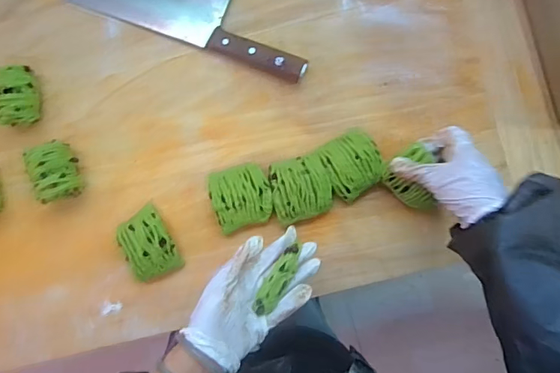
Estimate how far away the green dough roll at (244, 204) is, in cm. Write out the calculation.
Opposite edges: (231, 167), (251, 226)
True span ≈ 7.7 cm
Span in pixels = √((251 − 231)² + (226 − 167)²) = 62 px
Focal length ≈ 430 px
Depth = focal length × true span ÷ span in pixels = 430 × 7.7 ÷ 62 = 53.4 cm
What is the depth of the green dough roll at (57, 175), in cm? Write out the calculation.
Opposite edges: (45, 142), (63, 199)
True span ≈ 7.3 cm
Span in pixels = √((63 − 45)² + (199 − 142)²) = 60 px
Depth = focal length × true span ÷ span in pixels = 430 × 7.3 ÷ 60 = 52.3 cm
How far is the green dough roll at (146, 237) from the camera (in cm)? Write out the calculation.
Opposite edges: (134, 214), (164, 276)
True span ≈ 8.6 cm
Span in pixels = √((164 − 134)² + (276 − 214)²) = 69 px
Depth = focal length × true span ÷ span in pixels = 430 × 8.6 ÷ 69 = 53.6 cm
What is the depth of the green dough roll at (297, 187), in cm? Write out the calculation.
Opposite edges: (294, 158), (307, 220)
True span ≈ 7.7 cm
Span in pixels = √((307 − 294)² + (220 − 158)²) = 63 px
Depth = focal length × true span ÷ span in pixels = 430 × 7.7 ÷ 63 = 52.6 cm
